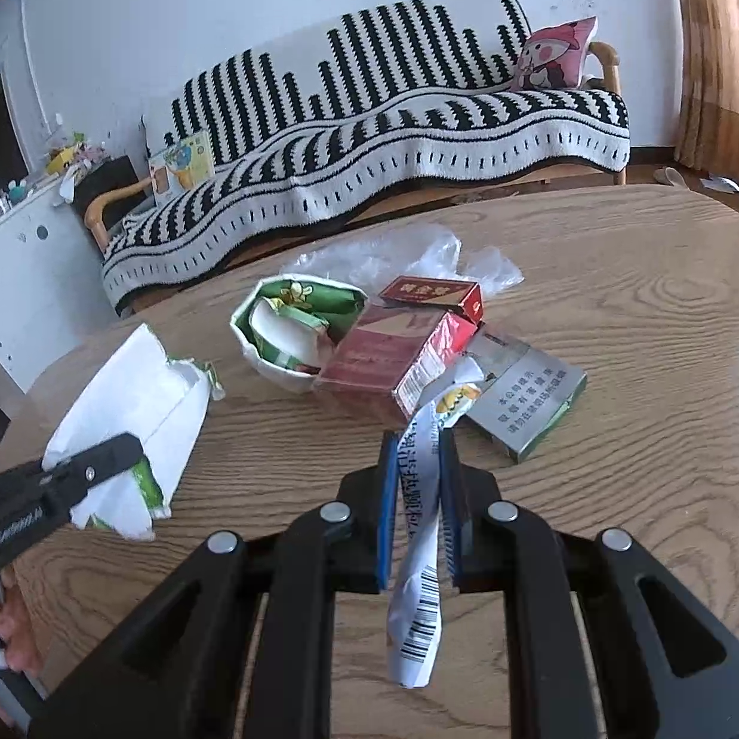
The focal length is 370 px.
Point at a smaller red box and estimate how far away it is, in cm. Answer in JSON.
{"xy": [434, 295], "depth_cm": 20.4}
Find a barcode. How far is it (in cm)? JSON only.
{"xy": [424, 610], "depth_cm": 8.3}
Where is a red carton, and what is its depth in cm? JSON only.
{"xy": [399, 359], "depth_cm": 17.3}
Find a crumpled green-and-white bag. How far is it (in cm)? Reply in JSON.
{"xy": [292, 333], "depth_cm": 20.2}
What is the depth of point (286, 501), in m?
0.171
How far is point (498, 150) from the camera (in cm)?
77.2
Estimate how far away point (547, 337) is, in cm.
21.4
